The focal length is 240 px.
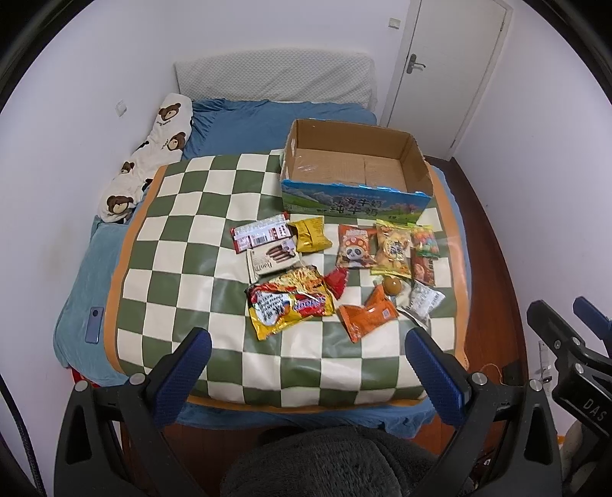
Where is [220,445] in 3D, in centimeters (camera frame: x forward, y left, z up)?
(78.4, 40.1, -85.3)

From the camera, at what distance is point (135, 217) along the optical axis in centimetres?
43.4

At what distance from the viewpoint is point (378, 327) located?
40.7 cm

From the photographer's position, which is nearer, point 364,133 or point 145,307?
point 145,307

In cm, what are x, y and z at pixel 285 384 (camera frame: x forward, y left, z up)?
(35.6, 3.6, -20.7)

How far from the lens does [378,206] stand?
0.45 meters

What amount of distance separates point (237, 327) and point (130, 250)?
295 mm

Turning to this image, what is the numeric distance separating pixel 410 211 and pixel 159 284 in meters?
0.52

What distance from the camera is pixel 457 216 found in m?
0.50

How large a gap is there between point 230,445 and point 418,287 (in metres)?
1.04

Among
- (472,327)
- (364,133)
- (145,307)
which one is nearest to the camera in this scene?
(145,307)

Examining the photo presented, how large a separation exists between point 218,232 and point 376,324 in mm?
343

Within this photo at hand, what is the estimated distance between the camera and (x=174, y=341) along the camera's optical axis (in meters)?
0.34

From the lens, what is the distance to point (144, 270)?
381mm

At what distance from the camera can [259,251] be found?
0.42 meters

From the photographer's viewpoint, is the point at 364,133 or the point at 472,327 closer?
the point at 364,133

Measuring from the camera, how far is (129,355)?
0.33m
